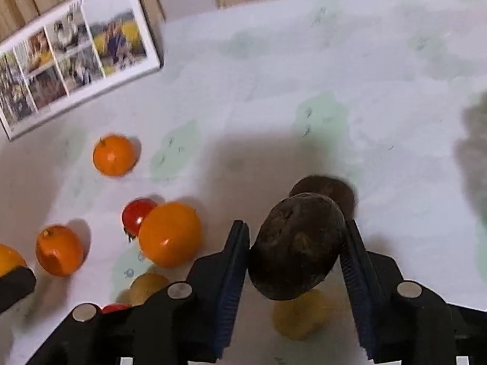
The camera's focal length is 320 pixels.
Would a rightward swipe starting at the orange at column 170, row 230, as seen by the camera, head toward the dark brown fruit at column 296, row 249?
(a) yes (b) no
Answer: a
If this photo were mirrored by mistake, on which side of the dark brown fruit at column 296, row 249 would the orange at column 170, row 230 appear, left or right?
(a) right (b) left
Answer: a
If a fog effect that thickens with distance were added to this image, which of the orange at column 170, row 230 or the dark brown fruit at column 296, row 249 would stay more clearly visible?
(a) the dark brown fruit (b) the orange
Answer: a
